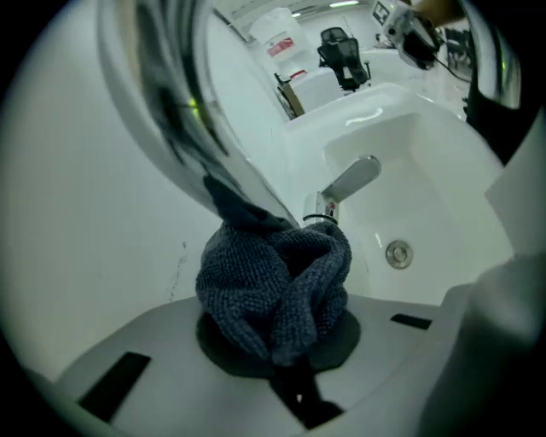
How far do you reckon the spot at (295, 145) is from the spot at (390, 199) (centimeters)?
31.5 cm
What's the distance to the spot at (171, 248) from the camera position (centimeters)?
7.5 cm
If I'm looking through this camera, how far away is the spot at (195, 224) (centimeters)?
9.9 cm
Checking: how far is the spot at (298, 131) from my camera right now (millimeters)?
405 mm
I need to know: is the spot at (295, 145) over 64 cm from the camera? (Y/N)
N
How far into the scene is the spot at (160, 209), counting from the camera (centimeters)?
7.6 cm
